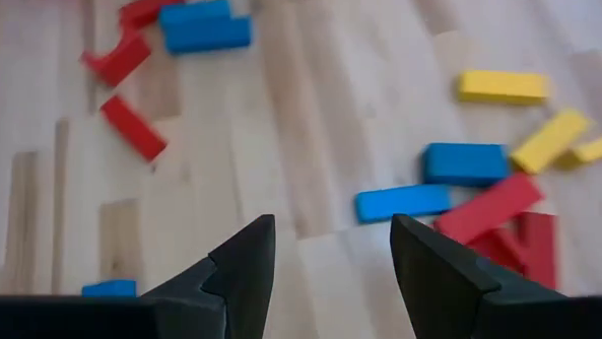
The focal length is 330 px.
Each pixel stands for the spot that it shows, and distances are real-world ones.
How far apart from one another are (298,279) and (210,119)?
176 mm

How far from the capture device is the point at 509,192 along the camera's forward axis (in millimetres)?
269

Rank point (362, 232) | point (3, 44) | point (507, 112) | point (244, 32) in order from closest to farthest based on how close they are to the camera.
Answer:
point (362, 232) < point (507, 112) < point (244, 32) < point (3, 44)

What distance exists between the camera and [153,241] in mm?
292

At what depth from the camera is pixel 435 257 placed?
0.244 feet

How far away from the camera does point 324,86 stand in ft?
1.090

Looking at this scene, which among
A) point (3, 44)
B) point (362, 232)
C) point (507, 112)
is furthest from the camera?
point (3, 44)

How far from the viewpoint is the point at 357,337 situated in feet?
0.845

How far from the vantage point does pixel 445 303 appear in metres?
0.070

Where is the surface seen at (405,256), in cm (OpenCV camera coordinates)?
(2.9, 2.4, 9.1)

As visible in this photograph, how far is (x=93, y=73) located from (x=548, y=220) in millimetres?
458

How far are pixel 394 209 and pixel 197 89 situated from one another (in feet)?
0.747

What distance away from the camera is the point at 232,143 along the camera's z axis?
318mm

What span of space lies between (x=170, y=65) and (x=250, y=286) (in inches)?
13.25

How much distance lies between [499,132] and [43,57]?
1.595 feet

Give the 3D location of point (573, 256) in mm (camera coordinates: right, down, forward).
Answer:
(224, 72, 267)

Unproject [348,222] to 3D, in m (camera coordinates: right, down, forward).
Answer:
(0.042, 0.047, 0.287)

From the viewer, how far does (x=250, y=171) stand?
308mm

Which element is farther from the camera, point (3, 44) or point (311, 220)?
point (3, 44)

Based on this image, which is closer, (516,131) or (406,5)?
(516,131)

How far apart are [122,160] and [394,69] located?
285 mm

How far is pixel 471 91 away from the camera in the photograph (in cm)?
30.4

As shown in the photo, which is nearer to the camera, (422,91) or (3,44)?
(422,91)
